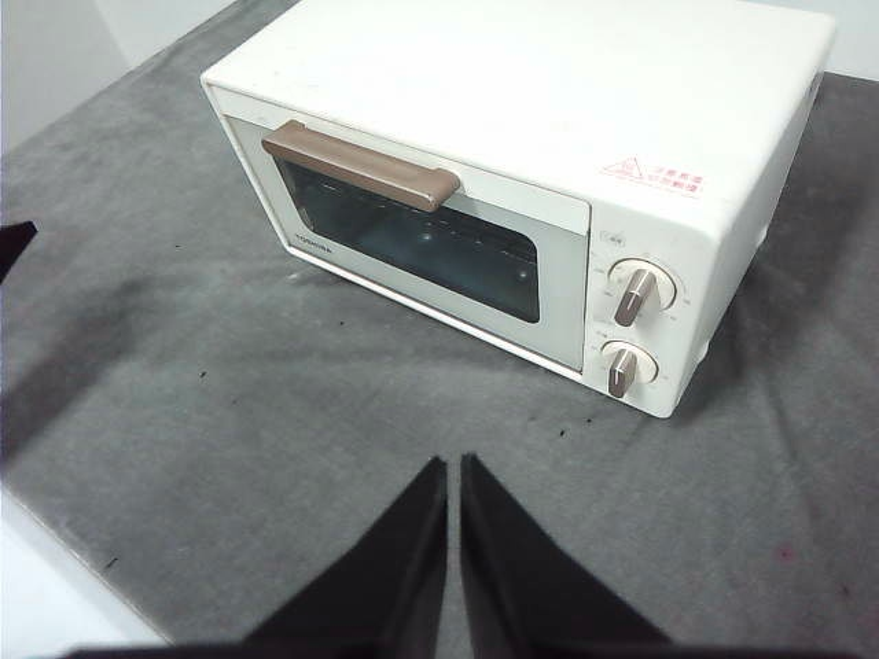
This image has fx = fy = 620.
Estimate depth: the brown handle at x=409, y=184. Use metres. around 0.355 metres
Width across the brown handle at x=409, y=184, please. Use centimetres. around 2.3 centimetres
